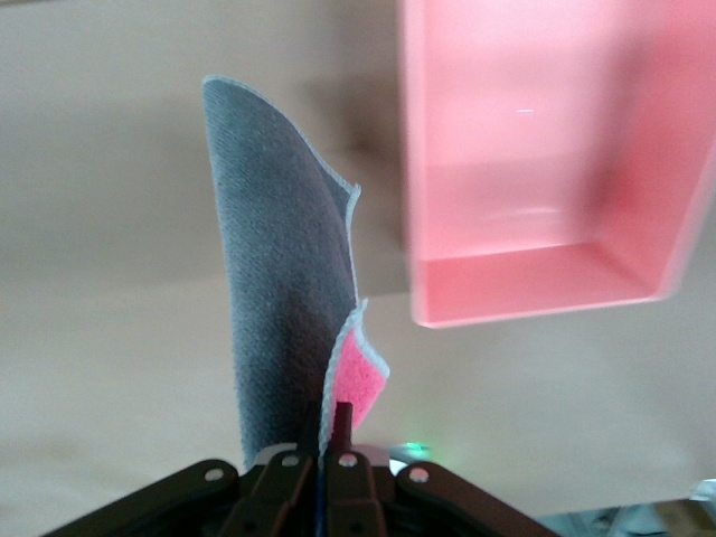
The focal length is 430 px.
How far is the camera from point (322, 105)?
1.257 feet

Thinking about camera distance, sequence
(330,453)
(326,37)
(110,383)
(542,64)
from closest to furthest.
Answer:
(330,453)
(326,37)
(542,64)
(110,383)

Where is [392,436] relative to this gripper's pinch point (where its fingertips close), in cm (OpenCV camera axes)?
(5.7, 18.8, 47.8)

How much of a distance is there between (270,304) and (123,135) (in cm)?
31.2

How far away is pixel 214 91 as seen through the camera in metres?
0.20

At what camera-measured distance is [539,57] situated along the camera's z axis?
0.38 metres

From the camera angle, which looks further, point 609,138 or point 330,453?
point 609,138

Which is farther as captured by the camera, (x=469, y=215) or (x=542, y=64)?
(x=469, y=215)

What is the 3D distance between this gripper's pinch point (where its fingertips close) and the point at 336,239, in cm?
7.4

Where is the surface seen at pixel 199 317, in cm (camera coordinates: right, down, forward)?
(-18.4, 5.4, 49.5)

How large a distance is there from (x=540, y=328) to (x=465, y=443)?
23.6 centimetres

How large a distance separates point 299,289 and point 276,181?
1.84 inches

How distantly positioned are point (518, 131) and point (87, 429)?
0.64 meters

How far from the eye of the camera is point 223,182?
17.9cm

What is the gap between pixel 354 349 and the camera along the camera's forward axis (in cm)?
16.3

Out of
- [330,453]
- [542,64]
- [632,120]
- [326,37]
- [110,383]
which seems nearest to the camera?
[330,453]

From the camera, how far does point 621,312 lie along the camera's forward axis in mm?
547

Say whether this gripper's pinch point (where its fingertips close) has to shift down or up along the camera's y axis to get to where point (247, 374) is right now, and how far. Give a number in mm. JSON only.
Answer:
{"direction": "up", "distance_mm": 22}

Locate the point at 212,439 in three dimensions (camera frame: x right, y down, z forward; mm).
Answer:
(-210, 239, 609)

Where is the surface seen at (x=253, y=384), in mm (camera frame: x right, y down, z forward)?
(-38, 41, 154)

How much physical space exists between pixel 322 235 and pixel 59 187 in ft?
1.16

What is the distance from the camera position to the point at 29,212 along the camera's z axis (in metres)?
0.41

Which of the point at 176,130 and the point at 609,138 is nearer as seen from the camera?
the point at 176,130

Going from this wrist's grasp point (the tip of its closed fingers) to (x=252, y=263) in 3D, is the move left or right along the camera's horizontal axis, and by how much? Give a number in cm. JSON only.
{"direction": "left", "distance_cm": 3.1}

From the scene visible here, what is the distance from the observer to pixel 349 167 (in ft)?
1.36

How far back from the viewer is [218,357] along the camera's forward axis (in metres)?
0.53

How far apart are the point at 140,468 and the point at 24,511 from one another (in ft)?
0.69
